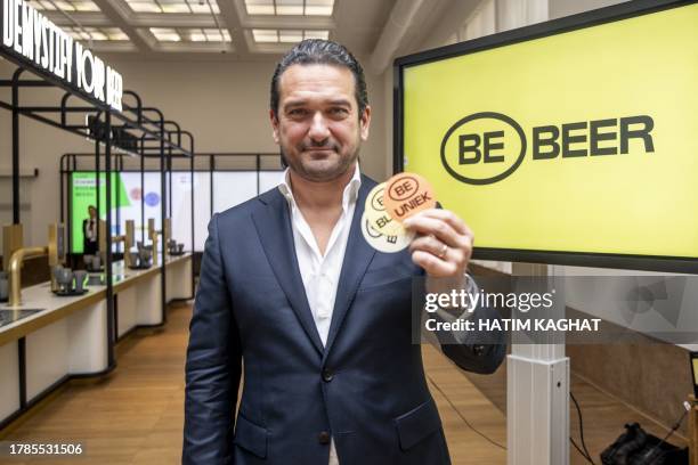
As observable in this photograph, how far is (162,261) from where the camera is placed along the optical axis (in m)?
6.87

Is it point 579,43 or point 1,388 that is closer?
point 579,43

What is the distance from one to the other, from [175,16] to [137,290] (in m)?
4.43

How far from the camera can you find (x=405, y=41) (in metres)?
8.90

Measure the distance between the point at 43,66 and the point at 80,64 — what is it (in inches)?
25.9

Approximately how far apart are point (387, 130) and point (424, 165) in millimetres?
9239

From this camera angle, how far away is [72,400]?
13.9 feet

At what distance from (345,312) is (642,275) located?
293 cm

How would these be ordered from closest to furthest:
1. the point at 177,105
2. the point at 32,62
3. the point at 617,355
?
the point at 32,62 < the point at 617,355 < the point at 177,105

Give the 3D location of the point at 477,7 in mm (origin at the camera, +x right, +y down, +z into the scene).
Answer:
(1403, -2463, 6434)

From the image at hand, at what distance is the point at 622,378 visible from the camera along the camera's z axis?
3.88 m

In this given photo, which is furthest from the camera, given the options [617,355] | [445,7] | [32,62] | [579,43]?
[445,7]

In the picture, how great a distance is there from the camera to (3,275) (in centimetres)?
392

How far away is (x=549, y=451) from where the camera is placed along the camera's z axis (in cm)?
208

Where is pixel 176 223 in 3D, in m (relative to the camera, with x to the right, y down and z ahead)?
(-3.04, -0.15, 10.35)

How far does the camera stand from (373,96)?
445 inches

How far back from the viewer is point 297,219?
1.32 meters

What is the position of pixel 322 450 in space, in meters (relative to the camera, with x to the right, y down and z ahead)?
(-0.06, 0.45, 1.21)

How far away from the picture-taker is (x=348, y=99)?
1.22m

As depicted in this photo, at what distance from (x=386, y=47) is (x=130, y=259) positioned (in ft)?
16.8

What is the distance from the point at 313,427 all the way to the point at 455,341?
0.35 metres

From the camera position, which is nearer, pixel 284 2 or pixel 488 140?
pixel 488 140

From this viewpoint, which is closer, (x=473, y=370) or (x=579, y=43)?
(x=473, y=370)
